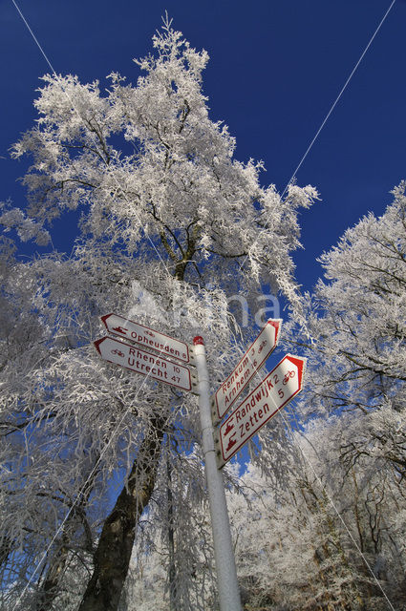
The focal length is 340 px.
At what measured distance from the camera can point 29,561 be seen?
14.0 feet

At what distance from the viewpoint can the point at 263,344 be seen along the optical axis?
266 cm

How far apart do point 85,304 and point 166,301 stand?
57.5 inches

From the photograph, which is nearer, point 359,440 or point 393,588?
point 359,440

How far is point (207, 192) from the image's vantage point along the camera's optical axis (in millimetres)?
6621

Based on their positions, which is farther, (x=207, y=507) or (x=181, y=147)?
(x=181, y=147)

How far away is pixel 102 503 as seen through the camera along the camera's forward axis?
6973 millimetres

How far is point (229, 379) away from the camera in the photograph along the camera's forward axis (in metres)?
2.88

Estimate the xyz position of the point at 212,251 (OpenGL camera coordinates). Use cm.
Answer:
(22, 126, -805)

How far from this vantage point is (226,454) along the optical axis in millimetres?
2477

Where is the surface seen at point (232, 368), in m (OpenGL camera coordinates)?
(0.44, -0.94, -5.16)

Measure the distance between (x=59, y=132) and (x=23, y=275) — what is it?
12.6 feet

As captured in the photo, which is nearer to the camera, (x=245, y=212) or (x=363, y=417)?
(x=245, y=212)

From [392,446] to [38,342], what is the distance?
7631 mm

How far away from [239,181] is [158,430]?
19.9ft

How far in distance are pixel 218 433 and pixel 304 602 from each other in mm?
20952

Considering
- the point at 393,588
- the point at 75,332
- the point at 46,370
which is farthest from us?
the point at 393,588

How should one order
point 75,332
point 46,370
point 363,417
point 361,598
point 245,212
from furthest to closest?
point 361,598 > point 363,417 > point 245,212 > point 75,332 > point 46,370

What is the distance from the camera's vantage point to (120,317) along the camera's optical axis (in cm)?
325

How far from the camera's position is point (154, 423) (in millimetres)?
5445

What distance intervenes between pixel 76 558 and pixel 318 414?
774 centimetres

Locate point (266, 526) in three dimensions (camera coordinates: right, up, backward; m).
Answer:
(3.64, -12.75, -19.89)

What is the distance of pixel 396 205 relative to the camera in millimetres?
10273
